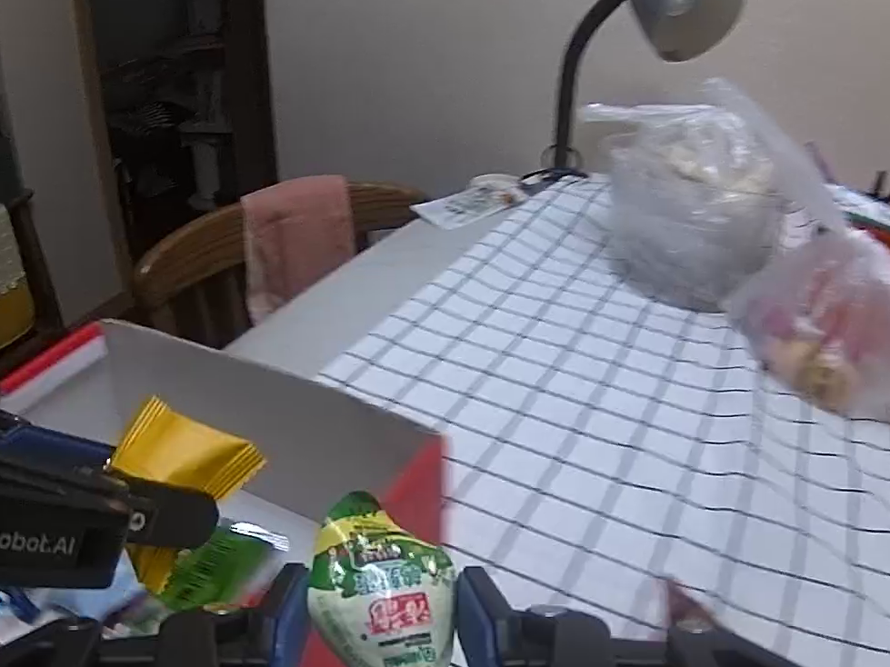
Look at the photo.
Suppose a fan blew on the yellow wrapper from the side that faces away from the centre of the picture. Which way would it get pushed, right or left? Right
Which is safer from a crop that removes the top part of the photo, the green packet at pixel (382, 590) or the yellow wrapper? The green packet
First claim: the green packet at pixel (382, 590) is nearer the camera than the yellow wrapper. Second claim: the yellow wrapper is nearer the camera than the green packet at pixel (382, 590). Which is false, the second claim or the first claim? The second claim
With fake shallow focus locked on the nearest part of the scene, which of the yellow wrapper or the green packet at pixel (382, 590) would look softer? The yellow wrapper
To swap the places of the green packet at pixel (382, 590) and the yellow wrapper, which way in the image must the yellow wrapper move, right or left? Right
